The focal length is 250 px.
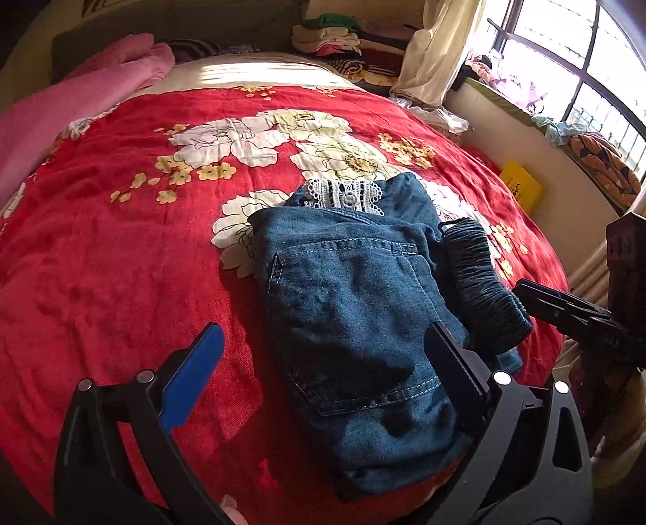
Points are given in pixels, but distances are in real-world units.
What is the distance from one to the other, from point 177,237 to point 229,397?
0.438ft

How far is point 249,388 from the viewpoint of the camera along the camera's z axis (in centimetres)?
12.5

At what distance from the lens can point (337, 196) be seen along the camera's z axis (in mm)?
191

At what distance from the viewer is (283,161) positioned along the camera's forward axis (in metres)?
0.28

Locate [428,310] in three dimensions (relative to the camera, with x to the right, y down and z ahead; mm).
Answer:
(60, 30, 131)

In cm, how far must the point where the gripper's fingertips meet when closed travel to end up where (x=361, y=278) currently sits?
3.3

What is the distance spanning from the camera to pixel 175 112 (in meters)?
0.35

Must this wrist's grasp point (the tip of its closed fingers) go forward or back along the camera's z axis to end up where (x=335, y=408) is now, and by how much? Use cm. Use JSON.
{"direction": "back", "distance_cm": 2.5}

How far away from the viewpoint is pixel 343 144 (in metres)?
0.34

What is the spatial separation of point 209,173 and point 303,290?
0.19 meters

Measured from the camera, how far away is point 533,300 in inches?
4.93

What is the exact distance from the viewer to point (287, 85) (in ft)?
1.74

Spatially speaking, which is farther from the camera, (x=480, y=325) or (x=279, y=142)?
(x=279, y=142)

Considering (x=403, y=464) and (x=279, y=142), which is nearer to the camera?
(x=403, y=464)

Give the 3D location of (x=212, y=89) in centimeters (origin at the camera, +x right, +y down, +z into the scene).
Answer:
(-27.3, -41.5, 46.9)

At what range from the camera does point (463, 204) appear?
1.017 feet

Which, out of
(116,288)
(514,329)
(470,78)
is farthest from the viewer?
(470,78)

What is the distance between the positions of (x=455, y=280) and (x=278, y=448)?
6.01 inches

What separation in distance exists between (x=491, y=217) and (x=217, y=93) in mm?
610

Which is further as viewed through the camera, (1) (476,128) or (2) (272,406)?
(1) (476,128)

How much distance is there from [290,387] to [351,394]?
0.03 metres

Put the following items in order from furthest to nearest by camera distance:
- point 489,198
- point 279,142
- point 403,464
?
point 489,198 → point 279,142 → point 403,464

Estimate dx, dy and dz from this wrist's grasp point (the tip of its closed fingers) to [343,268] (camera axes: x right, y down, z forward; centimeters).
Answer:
(1.2, -2.8, 1.4)

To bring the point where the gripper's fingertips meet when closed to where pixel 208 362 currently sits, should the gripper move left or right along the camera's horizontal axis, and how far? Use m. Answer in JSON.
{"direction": "left", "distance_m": 0.049}

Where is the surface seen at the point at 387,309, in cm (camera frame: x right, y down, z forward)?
(3.5, 2.8, 12.8)

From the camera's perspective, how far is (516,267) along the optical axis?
10.02 inches

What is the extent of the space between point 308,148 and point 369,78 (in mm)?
1524
